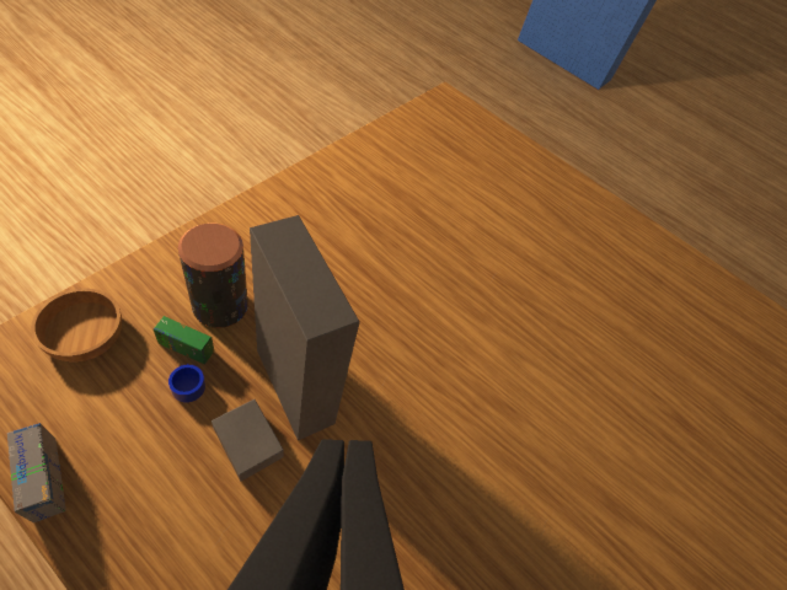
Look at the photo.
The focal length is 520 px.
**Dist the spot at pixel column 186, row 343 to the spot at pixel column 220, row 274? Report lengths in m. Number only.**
0.09

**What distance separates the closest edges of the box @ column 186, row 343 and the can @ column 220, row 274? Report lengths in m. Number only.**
0.02

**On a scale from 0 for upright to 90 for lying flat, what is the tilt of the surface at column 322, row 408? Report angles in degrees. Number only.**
0

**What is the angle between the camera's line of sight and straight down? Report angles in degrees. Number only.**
36

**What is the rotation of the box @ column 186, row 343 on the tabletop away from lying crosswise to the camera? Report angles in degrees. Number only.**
21

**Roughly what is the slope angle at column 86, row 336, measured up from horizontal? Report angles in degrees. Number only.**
0

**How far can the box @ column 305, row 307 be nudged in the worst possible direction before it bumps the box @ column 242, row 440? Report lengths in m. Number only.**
0.02

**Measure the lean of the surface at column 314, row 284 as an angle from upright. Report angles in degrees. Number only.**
90

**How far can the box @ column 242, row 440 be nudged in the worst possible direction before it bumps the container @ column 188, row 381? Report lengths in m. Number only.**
0.04

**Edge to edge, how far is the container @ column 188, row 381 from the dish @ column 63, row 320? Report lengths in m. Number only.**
0.08

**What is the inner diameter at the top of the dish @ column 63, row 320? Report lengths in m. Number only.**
0.08

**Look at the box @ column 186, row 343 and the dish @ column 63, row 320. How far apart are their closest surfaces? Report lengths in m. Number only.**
0.04

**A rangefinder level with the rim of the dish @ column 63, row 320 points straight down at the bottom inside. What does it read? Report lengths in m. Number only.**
0.02

